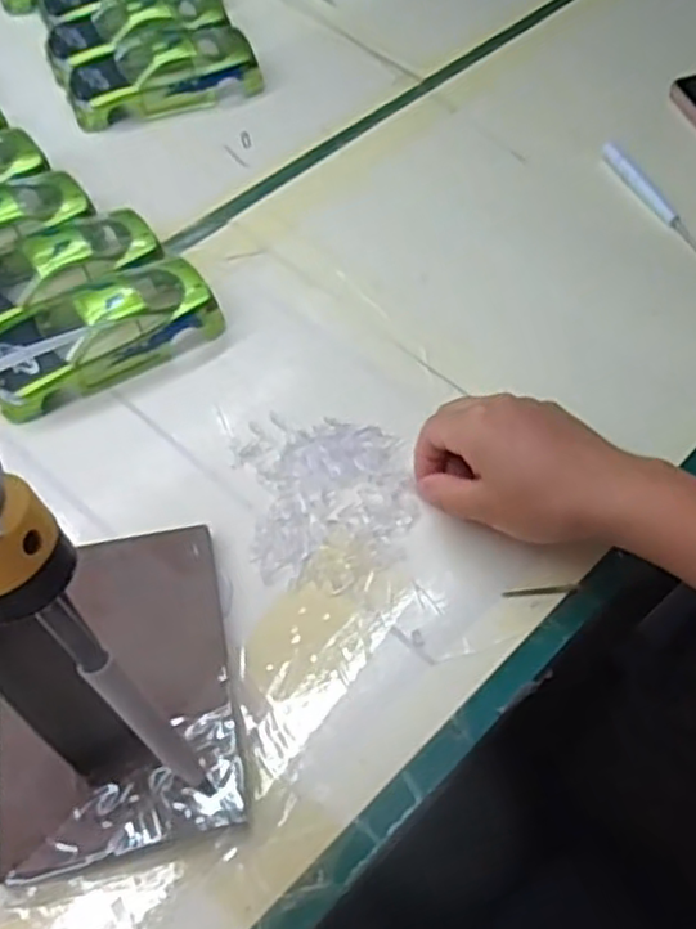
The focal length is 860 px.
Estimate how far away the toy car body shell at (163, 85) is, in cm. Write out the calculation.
Edges: (65, 95), (254, 52)
True size ≈ 13.3 cm
Size in the image = √((254 − 65)² + (95 − 52)²) = 194 px
Depth = focal length × true size / size in the image = 860 × 13.3 / 194 = 59.0 cm
